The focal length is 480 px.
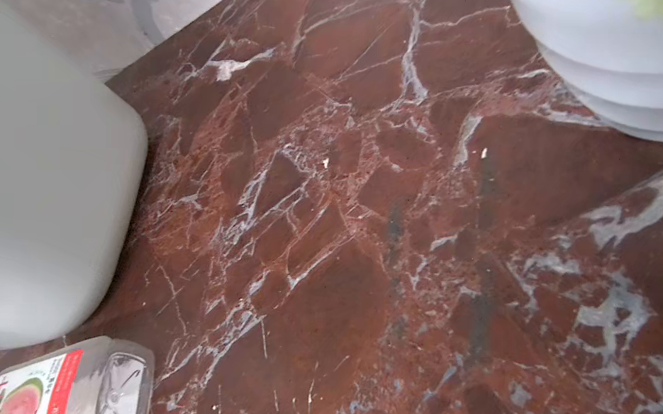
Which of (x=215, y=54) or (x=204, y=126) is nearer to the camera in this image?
(x=204, y=126)

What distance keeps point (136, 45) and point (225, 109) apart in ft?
0.78

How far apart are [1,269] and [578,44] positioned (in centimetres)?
34.1

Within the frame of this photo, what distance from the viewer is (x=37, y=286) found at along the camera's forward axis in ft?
1.08

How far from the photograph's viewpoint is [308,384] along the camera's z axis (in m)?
0.25

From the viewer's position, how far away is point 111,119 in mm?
384

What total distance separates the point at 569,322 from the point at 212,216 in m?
0.24

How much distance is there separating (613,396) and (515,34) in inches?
7.06

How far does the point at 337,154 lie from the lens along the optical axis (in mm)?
303

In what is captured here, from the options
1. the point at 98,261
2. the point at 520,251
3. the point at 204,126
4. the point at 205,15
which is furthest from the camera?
the point at 205,15

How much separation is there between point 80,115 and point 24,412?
0.626 ft

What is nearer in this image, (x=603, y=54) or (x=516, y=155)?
(x=603, y=54)

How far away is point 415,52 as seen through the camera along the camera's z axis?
0.991ft

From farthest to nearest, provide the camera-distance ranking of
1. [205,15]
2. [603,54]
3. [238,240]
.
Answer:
[205,15], [238,240], [603,54]

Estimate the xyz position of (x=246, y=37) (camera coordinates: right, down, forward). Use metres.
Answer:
(-0.075, -0.141, 0.421)

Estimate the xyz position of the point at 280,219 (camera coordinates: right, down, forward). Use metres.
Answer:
(-0.033, 0.007, 0.308)

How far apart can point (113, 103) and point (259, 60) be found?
0.405ft

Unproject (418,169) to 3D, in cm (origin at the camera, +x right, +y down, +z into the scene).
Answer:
(4.8, -2.0, 26.5)

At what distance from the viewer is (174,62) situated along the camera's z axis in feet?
1.56

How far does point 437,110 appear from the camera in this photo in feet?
0.90

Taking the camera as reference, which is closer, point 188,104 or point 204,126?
point 204,126

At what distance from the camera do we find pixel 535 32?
171 mm

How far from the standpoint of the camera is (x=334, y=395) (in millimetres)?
240
